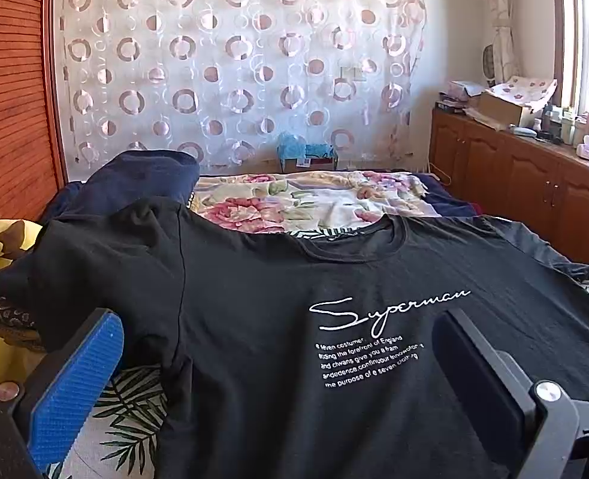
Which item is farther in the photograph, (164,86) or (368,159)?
(368,159)

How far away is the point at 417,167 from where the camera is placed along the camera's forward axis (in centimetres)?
226.0

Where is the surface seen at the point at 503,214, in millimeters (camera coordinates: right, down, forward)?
(1035, -104, 1628)

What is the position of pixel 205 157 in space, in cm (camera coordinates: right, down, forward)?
(-49.8, -45.5, 201.6)

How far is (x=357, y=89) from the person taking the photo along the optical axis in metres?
1.986

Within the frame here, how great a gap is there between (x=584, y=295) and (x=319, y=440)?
35.8 centimetres

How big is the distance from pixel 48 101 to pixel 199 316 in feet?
3.577

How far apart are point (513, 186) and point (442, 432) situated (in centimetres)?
166.0

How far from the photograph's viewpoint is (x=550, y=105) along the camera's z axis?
152.7 cm

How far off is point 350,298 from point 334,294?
0.018m

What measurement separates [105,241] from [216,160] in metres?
1.819

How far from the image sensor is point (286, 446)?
0.707ft

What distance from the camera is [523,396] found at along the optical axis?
66mm

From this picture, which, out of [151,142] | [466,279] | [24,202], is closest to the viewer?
[466,279]

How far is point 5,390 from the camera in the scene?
0.202 ft

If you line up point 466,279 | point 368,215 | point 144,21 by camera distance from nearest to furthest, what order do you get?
1. point 466,279
2. point 368,215
3. point 144,21

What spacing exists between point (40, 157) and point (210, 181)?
621mm

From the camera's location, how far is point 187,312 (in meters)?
0.310

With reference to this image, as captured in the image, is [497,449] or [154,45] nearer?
[497,449]

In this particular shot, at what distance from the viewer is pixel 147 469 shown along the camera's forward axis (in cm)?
20.1

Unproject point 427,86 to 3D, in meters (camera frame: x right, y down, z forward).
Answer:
(0.828, -0.921, 2.041)

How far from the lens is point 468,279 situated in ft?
1.356

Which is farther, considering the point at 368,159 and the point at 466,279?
the point at 368,159
